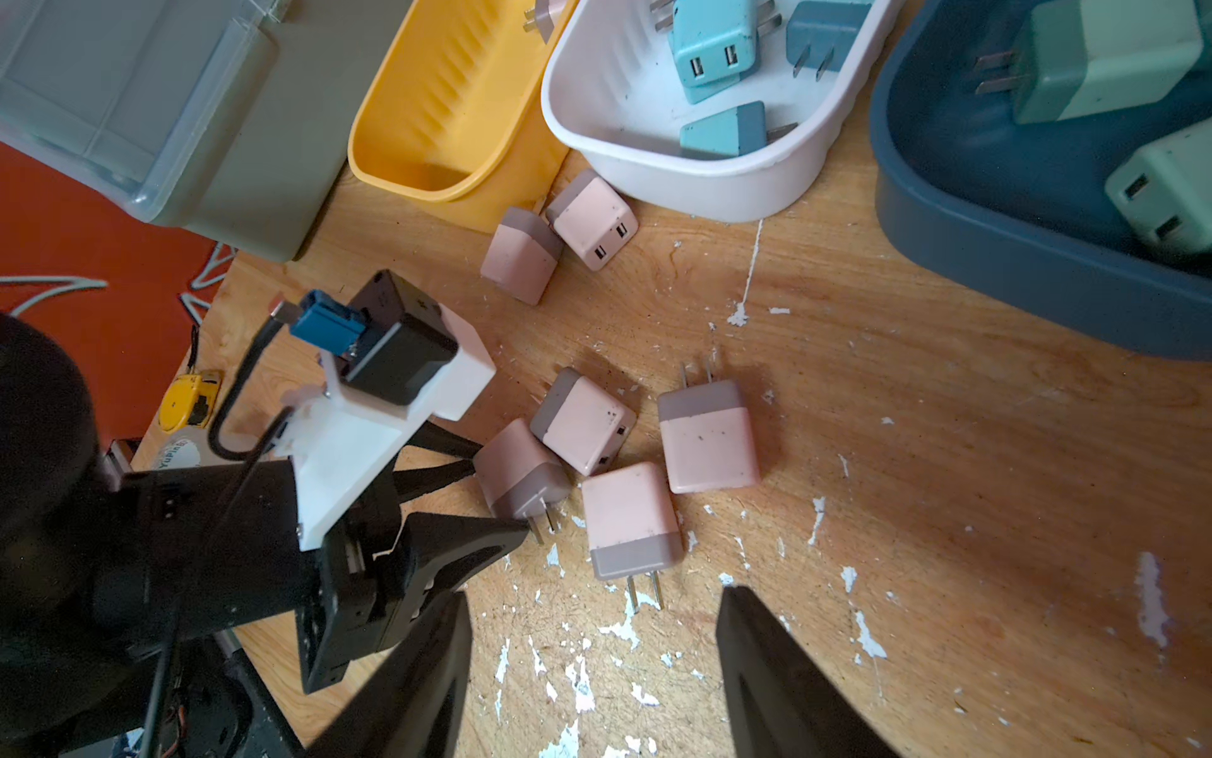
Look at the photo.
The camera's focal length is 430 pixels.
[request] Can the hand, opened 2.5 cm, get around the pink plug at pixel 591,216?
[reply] no
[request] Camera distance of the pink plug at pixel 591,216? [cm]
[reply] 26.0
